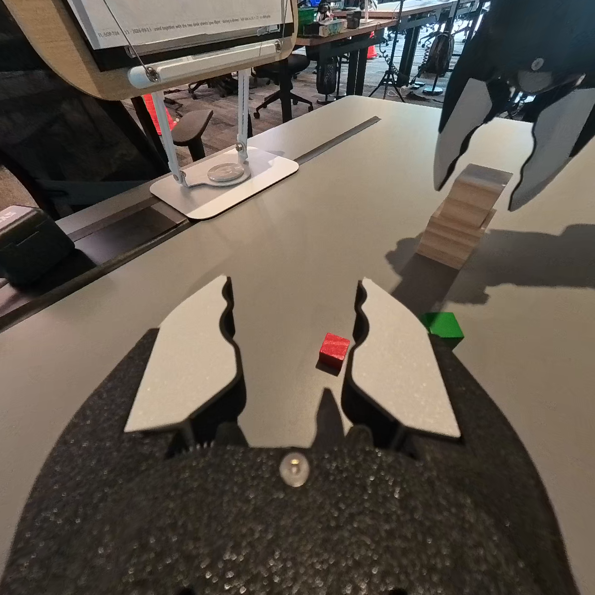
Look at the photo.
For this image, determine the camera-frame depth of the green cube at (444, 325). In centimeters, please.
The depth is 20.6 cm.
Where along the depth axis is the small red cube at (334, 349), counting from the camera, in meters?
Depth: 0.202 m.
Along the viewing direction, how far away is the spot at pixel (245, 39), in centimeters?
Estimated at 31.9 cm.
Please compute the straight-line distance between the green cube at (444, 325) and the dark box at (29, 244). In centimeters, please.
The distance is about 43.4 cm.
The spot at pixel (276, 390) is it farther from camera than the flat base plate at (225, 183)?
no
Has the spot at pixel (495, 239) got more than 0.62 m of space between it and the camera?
no
